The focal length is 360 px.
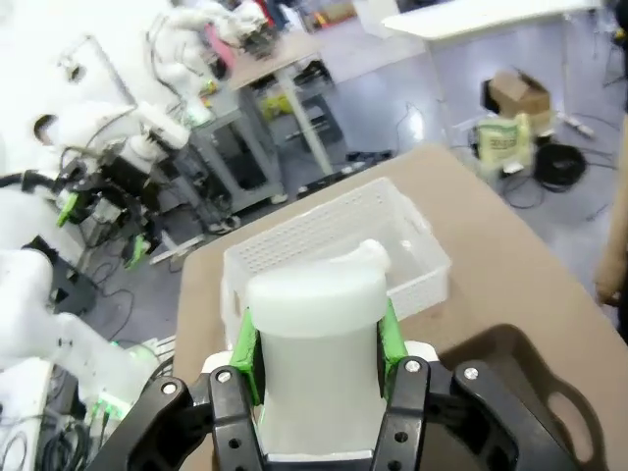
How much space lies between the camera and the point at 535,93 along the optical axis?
5.280ft

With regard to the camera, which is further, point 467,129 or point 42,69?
point 42,69

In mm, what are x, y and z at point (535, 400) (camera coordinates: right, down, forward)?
(230, 163, 296)

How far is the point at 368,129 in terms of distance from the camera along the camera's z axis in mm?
2819

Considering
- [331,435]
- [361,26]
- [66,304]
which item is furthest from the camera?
[361,26]

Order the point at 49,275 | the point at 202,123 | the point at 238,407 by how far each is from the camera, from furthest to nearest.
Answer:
1. the point at 202,123
2. the point at 49,275
3. the point at 238,407

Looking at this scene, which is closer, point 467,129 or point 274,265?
point 274,265

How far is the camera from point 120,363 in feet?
2.166

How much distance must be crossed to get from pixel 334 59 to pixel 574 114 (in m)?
3.678

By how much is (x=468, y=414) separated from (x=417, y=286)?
12.27 inches

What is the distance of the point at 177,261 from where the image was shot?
236.8 centimetres

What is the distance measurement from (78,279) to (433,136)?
9.611ft

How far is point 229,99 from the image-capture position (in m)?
2.143

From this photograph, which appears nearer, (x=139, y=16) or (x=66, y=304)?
(x=66, y=304)

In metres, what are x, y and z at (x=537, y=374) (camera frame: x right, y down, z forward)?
(0.233, 0.136, 0.305)

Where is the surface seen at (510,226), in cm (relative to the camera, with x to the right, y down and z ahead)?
(28.9, -2.8, 47.1)

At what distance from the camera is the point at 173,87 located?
1885mm

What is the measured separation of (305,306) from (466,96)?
3.075 meters

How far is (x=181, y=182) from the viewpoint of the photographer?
2.134 metres

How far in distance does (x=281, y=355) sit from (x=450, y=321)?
34.5cm

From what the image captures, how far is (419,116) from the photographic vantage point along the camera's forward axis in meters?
2.665

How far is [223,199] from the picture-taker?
236.5 cm

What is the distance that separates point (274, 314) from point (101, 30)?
402.6 cm
